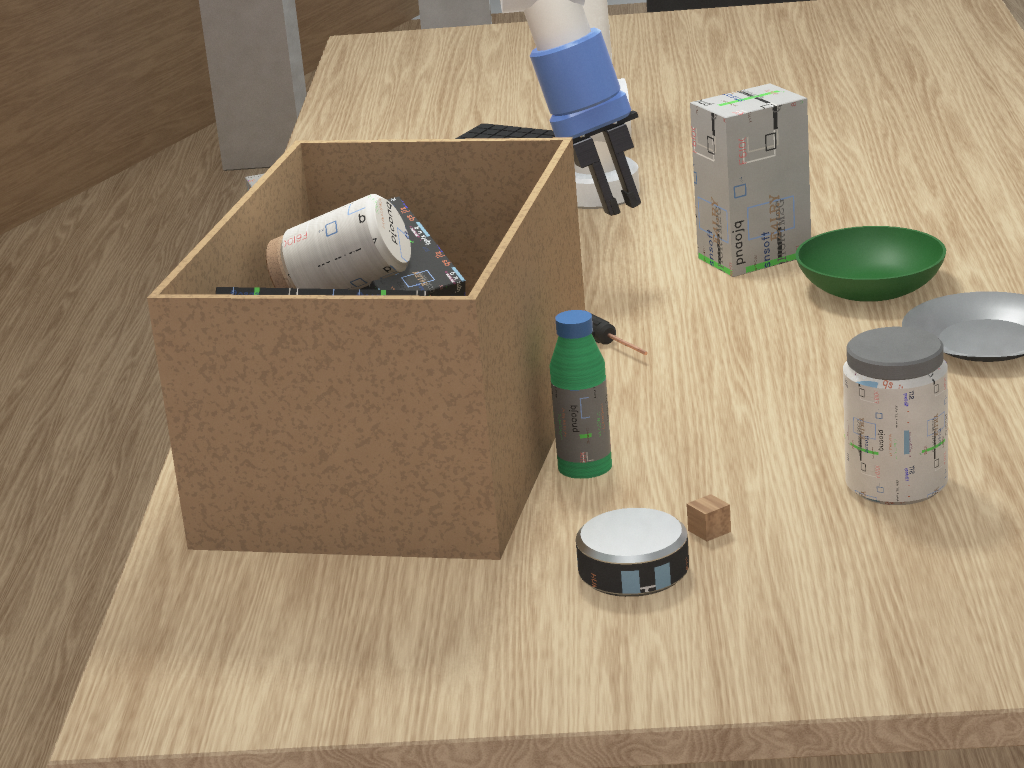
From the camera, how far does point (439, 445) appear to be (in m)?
1.696

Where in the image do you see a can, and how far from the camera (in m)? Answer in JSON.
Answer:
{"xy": [632, 552], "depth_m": 1.647}

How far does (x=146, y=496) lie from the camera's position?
148.44 inches

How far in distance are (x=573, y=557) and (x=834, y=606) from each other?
0.216 m

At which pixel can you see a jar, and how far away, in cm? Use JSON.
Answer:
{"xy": [895, 415], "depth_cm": 171.7}

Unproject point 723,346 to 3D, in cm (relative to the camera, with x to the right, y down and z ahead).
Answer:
(19.8, -3.5, 207.1)

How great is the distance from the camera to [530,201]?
1.826m

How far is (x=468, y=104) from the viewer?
112.20 inches

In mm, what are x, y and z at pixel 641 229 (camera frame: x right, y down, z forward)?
(139, -166, 2376)

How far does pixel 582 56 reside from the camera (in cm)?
208.8

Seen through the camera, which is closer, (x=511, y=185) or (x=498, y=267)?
(x=498, y=267)

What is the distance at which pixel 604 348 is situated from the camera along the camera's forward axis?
6.857 feet

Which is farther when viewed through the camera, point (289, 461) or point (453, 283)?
point (453, 283)

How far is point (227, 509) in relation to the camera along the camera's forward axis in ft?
5.780

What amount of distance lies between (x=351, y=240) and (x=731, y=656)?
0.512 m

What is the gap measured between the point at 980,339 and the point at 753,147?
31.5cm

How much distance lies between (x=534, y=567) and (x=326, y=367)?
0.732 ft

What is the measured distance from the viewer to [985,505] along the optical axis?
1743mm

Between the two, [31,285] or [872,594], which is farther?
[31,285]
